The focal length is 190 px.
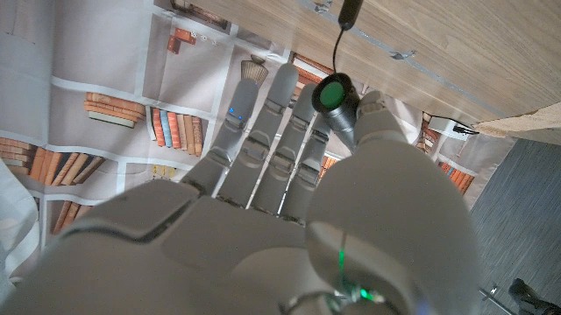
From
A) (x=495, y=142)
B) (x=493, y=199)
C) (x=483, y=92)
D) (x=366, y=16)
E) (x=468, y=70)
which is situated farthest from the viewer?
(x=493, y=199)

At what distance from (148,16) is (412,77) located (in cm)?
62.0

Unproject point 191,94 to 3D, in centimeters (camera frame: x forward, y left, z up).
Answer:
(52.8, 25.1, 17.6)

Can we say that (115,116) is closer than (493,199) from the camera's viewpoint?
Yes

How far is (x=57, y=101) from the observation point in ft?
1.508

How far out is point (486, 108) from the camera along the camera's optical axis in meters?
0.474

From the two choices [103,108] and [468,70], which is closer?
[468,70]

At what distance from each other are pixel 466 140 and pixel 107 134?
1.294 m

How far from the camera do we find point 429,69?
0.361 meters

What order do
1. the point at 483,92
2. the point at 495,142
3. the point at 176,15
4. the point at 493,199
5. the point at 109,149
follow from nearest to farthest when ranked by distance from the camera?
1. the point at 483,92
2. the point at 176,15
3. the point at 109,149
4. the point at 495,142
5. the point at 493,199

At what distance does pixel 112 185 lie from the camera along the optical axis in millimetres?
557

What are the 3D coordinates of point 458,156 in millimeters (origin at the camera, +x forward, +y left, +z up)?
(859, -771, 32)

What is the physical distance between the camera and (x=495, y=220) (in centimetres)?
149.5

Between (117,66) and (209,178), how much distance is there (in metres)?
0.561

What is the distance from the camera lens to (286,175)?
0.126 m

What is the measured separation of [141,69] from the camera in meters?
0.487

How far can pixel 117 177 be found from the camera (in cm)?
55.1

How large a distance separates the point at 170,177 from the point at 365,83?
0.669 m

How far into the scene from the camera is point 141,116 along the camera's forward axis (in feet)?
1.696

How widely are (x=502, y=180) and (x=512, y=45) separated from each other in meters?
1.889

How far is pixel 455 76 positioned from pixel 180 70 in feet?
1.990

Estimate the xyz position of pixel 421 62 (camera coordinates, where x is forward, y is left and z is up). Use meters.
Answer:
(0.345, -0.243, 0.167)

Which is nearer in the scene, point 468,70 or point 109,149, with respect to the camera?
point 468,70
